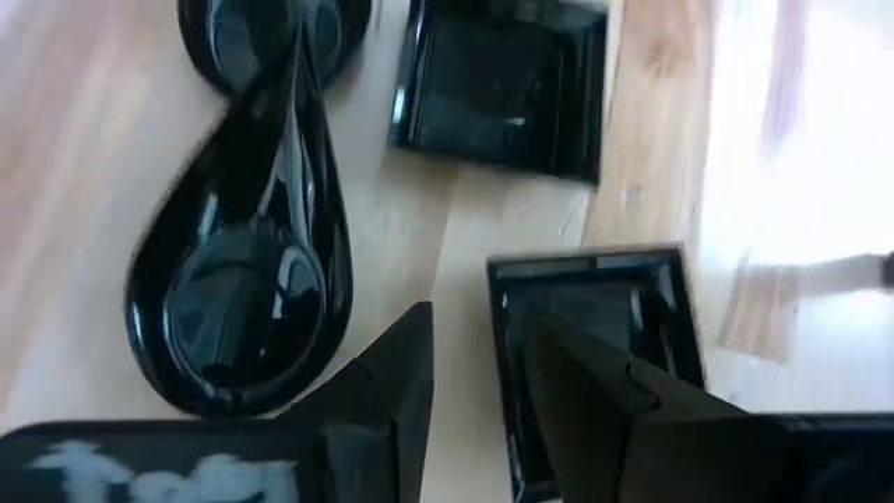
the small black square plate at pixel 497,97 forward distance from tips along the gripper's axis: 4.8cm
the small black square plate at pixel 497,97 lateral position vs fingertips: Right 0.6cm
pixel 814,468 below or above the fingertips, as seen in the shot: Below
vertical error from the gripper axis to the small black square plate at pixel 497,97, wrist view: Up 5.1cm
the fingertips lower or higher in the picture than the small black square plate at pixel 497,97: Lower
